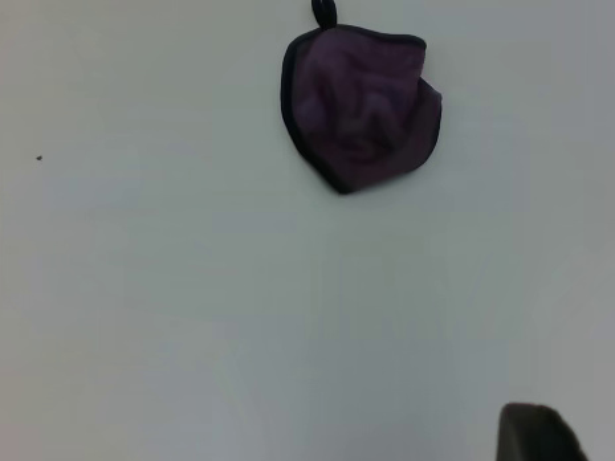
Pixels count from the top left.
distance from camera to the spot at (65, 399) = 48.7cm
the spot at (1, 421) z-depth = 47.9cm
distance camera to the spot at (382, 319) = 52.7cm
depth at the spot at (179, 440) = 47.8cm
